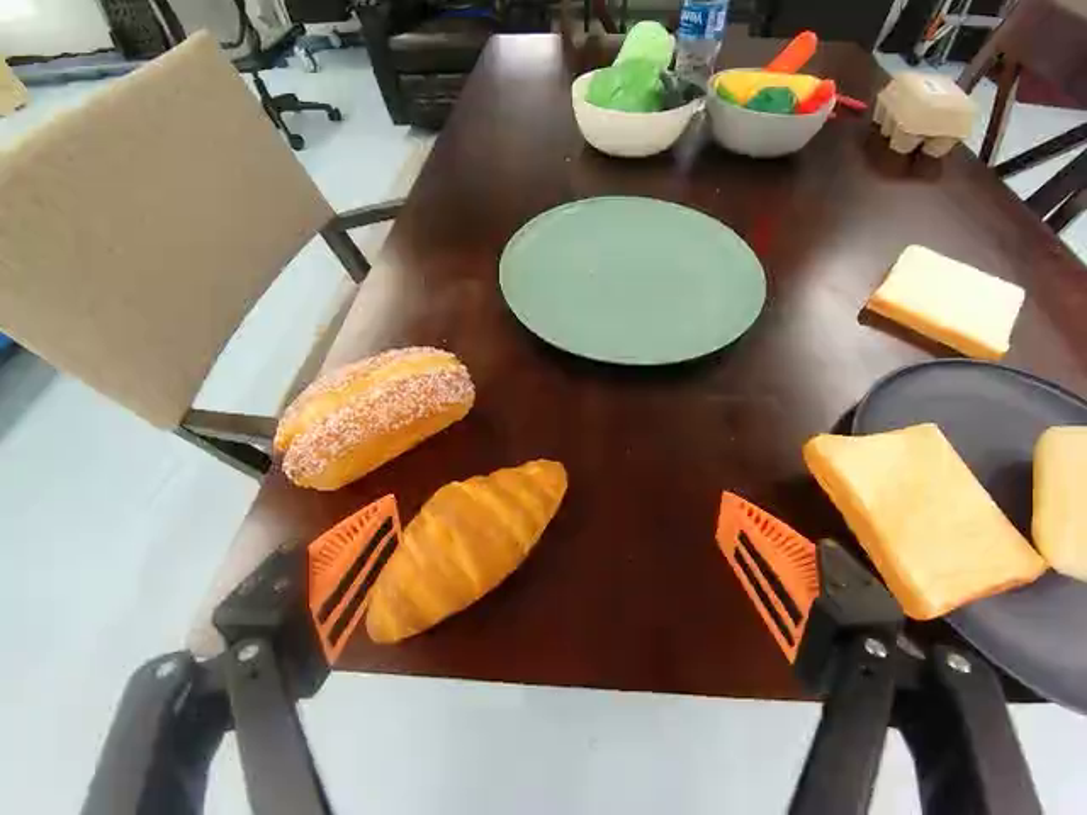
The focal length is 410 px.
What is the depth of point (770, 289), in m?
0.40
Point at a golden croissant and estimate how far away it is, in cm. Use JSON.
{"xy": [467, 547], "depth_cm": 22.0}
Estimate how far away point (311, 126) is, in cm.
227.4
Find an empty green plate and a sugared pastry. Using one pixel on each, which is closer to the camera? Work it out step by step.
Empty green plate: at (634, 282), depth ~ 39.3 cm
Sugared pastry: at (376, 420), depth ~ 25.7 cm
Compare the depths: 25.7 < 39.3
Closer: sugared pastry
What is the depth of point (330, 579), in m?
0.13
